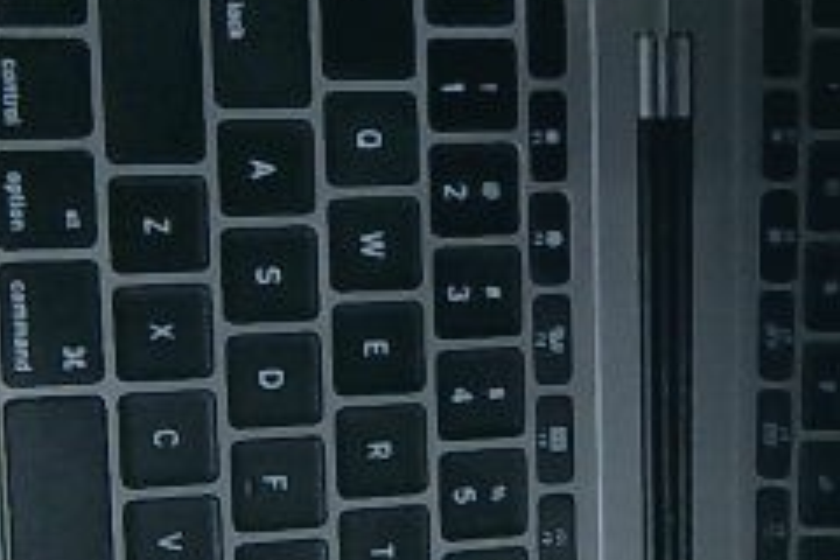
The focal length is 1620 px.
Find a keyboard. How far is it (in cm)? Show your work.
Location: (288, 173)
Edges: (7, 524), (592, 514)
Size in the image = √((592 − 7)² + (524 − 514)²) = 585 px
True size ≈ 10.6 cm
Depth = focal length × true size ÷ size in the image = 1620 × 10.6 ÷ 585 = 29.4 cm
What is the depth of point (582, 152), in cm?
30.9
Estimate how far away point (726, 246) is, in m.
0.317
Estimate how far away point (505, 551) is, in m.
0.311
